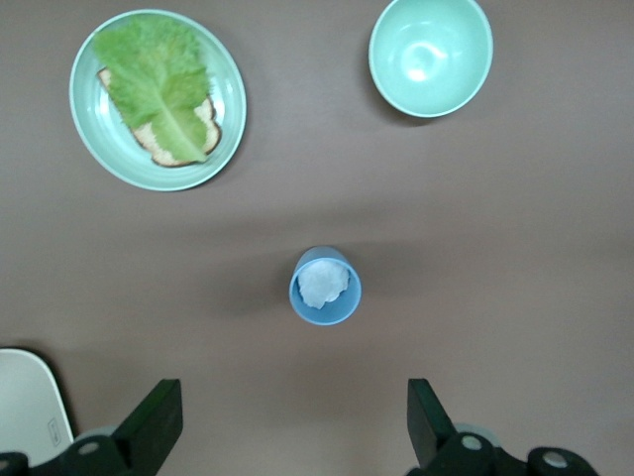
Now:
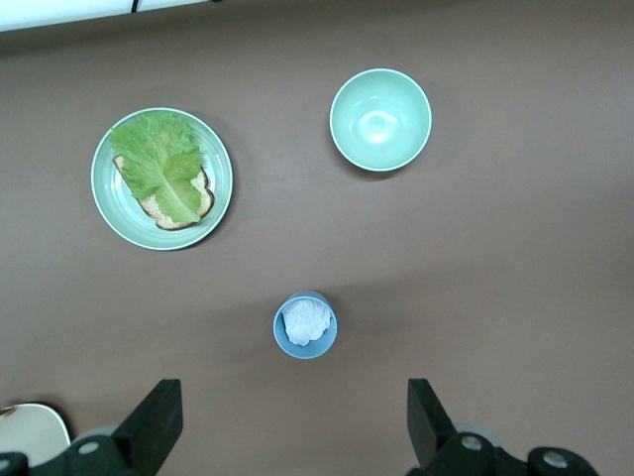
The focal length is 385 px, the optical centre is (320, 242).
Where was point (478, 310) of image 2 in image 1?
[502, 278]
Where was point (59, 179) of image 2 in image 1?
[29, 94]
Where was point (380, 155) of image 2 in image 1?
[421, 97]
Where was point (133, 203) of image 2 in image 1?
[123, 132]
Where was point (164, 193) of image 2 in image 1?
[163, 123]
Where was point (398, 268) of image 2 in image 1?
[424, 227]
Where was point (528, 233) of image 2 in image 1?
[568, 199]
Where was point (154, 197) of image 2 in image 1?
[149, 127]
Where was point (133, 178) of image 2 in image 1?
[123, 101]
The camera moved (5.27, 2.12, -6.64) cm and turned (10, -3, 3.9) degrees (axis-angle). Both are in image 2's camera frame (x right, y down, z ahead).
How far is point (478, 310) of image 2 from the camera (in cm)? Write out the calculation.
In image 1: (502, 278)
Lens distortion: small
Without the rotation = (502, 278) rotated by (-10, 3, -3.9) degrees = (538, 335)
Parallax in x = 538 - 478 = 60 px
Pixels from centre = 538 - 320 = 218 px
Depth = (focal length * move right - pixels from centre * move ahead) / parallax = (385 * 5.27 - 218 * (-6.64)) / 60 = (2028.95 - (-1447.52)) / 60 = 3476.47 / 60 = 57.9 cm
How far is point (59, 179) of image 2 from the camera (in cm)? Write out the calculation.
In image 1: (29, 94)
Lens distortion: small
Without the rotation = (29, 94) rotated by (-10, 3, -3.9) degrees = (65, 188)
Parallax in y = 188 - 179 = 9 px, too small to triangulate
Depth ≈ 56.3 cm
